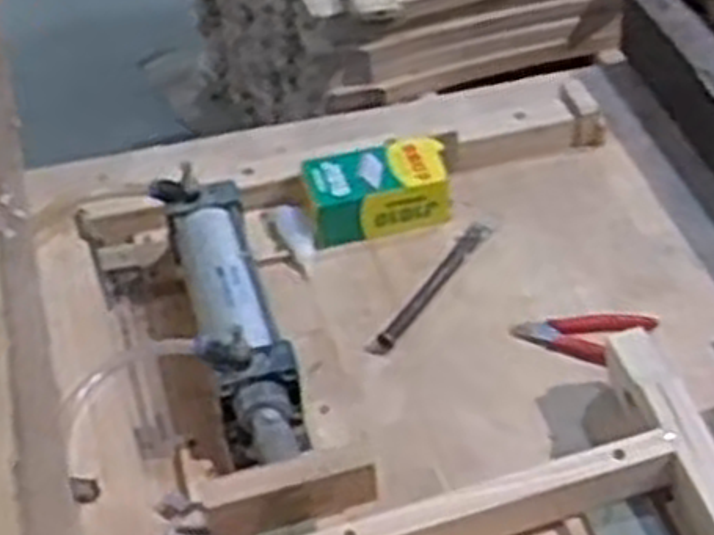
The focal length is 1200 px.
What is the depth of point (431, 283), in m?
1.012
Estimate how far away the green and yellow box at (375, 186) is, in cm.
106.2
